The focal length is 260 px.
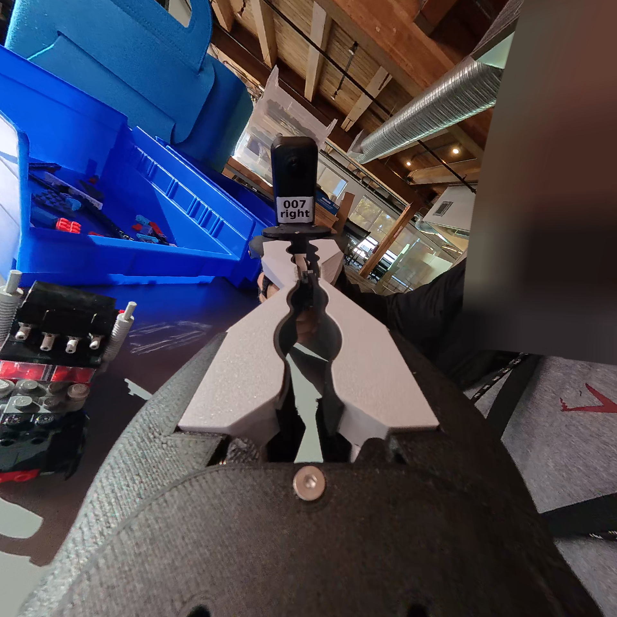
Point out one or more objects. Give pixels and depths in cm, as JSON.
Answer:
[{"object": "blue bin", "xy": [186, 260], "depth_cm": 25.8}]

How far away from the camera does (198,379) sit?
0.08 meters

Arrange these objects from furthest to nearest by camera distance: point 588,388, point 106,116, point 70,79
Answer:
point 70,79 → point 106,116 → point 588,388

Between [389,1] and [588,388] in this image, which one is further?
[389,1]

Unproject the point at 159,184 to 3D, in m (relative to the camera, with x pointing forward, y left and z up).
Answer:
(0.366, 0.210, 0.175)

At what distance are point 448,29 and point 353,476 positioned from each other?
4.50m

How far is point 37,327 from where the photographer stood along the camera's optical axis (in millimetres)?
114

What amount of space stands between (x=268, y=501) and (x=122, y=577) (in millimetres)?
23

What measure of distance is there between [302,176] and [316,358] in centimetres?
22.3

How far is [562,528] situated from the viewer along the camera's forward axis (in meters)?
0.17

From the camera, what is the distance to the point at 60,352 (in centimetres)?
11.3

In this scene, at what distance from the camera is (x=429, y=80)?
305.0cm

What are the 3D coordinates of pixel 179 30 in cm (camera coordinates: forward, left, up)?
(40.7, 20.4, 43.7)

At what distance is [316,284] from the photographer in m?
0.13

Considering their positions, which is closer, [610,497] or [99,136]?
[610,497]

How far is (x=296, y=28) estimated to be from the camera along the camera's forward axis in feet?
13.03

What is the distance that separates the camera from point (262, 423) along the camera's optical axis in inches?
2.67
